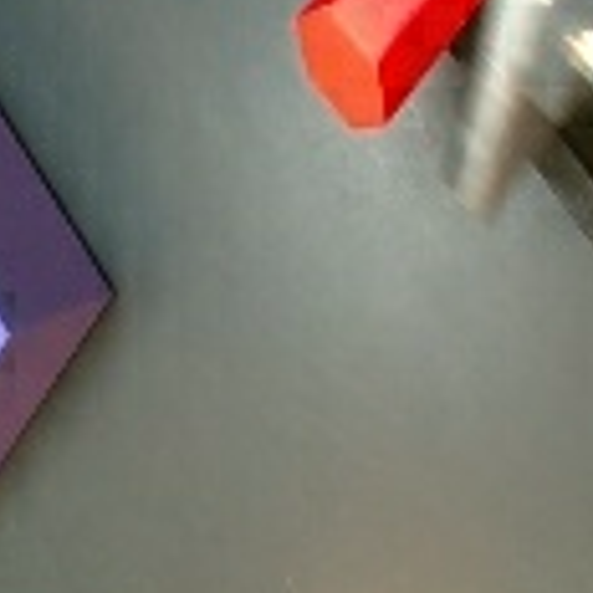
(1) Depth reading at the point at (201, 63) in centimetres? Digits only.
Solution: 23.9
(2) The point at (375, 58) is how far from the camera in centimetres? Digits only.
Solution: 13.6
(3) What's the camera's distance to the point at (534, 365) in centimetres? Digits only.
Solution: 21.8
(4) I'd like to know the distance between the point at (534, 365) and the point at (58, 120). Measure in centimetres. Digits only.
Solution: 15.8
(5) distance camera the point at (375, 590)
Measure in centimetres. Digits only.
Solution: 24.1
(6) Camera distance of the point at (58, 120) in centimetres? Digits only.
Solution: 25.9
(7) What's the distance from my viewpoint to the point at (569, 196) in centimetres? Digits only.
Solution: 16.2
